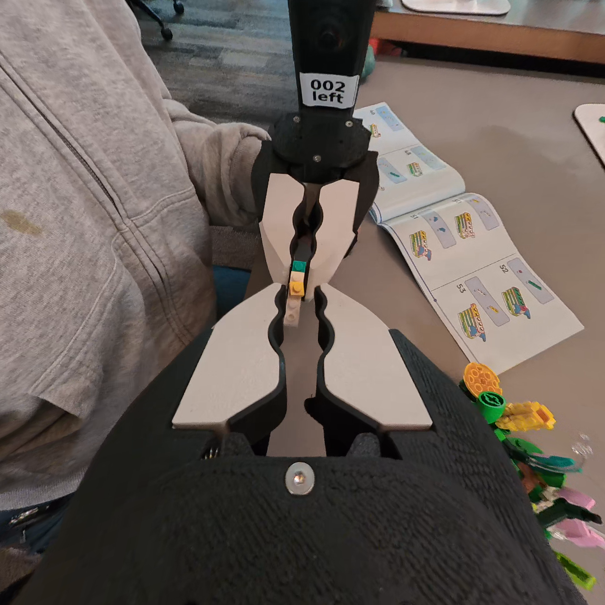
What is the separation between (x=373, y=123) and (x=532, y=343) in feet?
1.128

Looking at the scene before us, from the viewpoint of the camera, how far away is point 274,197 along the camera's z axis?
0.580 ft

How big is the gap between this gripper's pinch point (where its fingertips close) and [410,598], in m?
0.120

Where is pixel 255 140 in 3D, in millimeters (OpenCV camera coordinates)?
(-49, -168, 264)

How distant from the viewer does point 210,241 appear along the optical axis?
309 mm

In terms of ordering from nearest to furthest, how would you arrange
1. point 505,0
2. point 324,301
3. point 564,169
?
point 324,301
point 564,169
point 505,0

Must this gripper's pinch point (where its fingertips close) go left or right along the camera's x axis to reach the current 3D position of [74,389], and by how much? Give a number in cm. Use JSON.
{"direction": "left", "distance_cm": 14.8}

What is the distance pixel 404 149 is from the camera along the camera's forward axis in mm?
344

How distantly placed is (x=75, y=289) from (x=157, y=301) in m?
0.092

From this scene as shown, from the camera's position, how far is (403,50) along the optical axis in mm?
450

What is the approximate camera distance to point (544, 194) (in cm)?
31.9

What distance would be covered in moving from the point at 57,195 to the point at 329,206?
0.168 meters

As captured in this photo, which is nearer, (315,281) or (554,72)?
(315,281)

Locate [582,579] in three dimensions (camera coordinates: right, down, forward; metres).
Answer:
(0.156, 0.155, 0.142)

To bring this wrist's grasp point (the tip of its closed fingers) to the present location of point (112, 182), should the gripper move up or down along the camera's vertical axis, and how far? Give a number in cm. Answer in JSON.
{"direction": "up", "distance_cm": 8.1}

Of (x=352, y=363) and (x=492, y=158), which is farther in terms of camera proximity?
(x=492, y=158)

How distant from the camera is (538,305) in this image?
0.855 feet

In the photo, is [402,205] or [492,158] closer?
[402,205]

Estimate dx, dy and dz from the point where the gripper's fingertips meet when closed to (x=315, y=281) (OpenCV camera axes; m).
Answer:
(0.009, -0.005, 0.017)

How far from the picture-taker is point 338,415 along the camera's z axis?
0.070 meters

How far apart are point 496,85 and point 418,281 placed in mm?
399

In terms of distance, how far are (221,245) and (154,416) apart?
3.827ft

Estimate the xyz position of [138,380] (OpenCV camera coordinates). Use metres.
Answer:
(-0.155, 0.074, 0.240)

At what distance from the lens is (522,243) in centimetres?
29.0

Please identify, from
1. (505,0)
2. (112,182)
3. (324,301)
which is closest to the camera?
(324,301)

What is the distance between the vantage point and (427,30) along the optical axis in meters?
0.401

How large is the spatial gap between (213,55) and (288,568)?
98.41 inches
